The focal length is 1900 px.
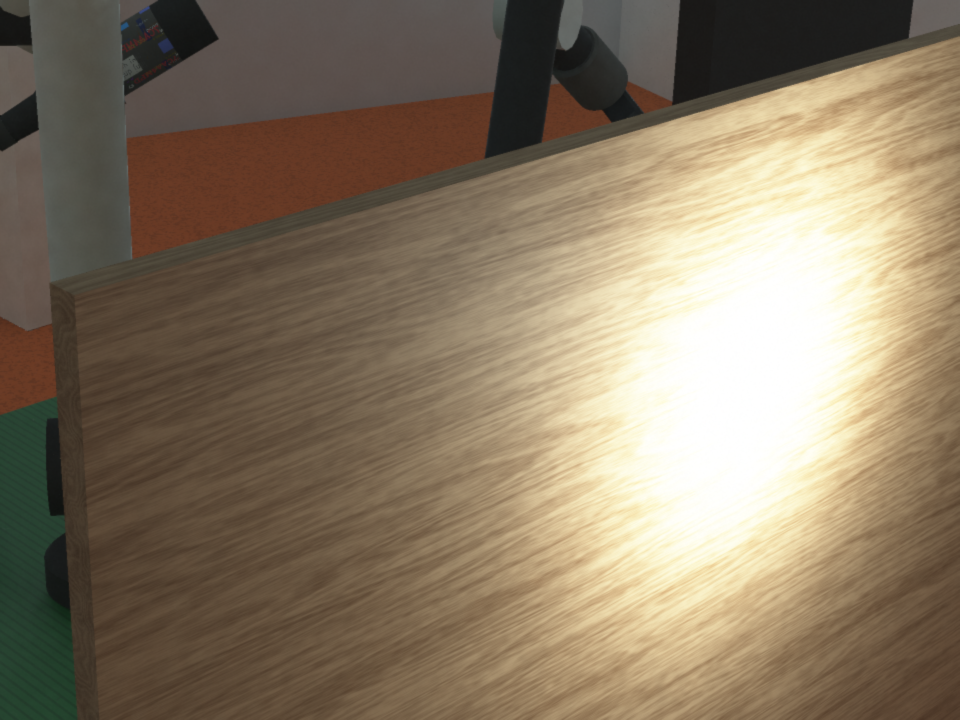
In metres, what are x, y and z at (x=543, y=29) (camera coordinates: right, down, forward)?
(0.055, -0.288, 1.659)

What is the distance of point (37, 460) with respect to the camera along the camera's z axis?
6.135ft

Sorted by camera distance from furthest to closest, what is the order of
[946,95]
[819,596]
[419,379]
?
1. [819,596]
2. [946,95]
3. [419,379]

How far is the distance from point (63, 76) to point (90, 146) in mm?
59

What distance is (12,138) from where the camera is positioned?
1.794m

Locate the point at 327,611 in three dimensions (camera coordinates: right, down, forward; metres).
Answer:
(-0.085, 0.140, 1.056)

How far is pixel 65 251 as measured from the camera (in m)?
1.463

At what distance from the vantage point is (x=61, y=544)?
1.652 meters

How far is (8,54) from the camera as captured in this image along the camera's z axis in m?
3.706

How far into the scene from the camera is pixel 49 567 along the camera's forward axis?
162.1cm

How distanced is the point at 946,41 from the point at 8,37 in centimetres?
73.4

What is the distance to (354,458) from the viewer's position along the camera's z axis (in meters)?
1.033

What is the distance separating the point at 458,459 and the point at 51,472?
0.580 meters

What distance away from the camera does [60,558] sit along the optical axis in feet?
5.348

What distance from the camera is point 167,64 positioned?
1.794m

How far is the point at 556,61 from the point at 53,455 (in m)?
0.643

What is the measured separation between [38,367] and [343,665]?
9.282 ft

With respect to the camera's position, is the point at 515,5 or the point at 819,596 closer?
the point at 819,596

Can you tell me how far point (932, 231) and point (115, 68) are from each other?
2.020 feet

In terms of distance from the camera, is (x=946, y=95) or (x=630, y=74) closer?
(x=946, y=95)

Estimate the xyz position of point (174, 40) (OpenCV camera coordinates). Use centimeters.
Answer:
(-28.6, -29.9, 178.0)

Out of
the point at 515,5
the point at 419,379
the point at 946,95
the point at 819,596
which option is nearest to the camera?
the point at 419,379
